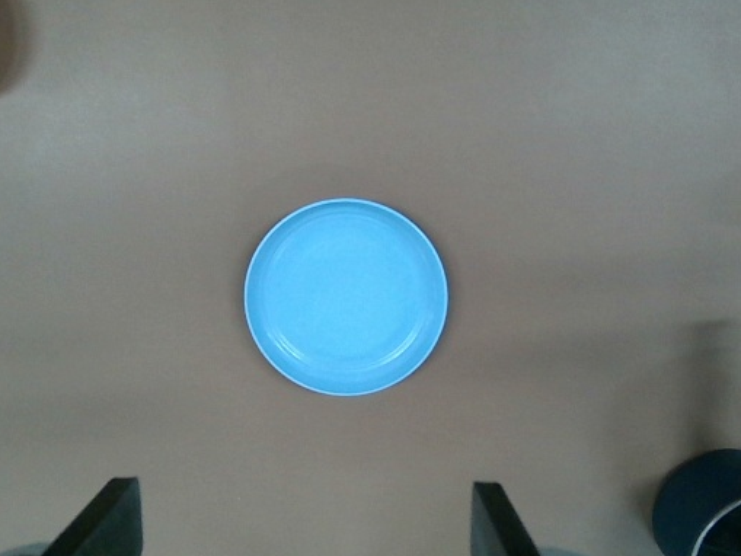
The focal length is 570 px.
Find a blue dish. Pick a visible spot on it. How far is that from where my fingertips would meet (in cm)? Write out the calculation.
Where the fingertips would meet: pixel (311, 495), depth ≈ 16.4 cm
Blue dish: pixel (345, 299), depth ≈ 57.0 cm
Forward = object depth − fingertip depth = 57.0 − 16.4 = 40.6 cm
Right of the fingertips ≈ 0.8 cm
Down from the fingertips ≈ -5.1 cm
Straight-line distance = √(forward² + right² + down²) = √(40.6² + 0.8² + (-5.1)²) = 40.9 cm
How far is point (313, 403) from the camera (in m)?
0.601
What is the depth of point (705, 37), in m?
0.518
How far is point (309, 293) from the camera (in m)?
0.568
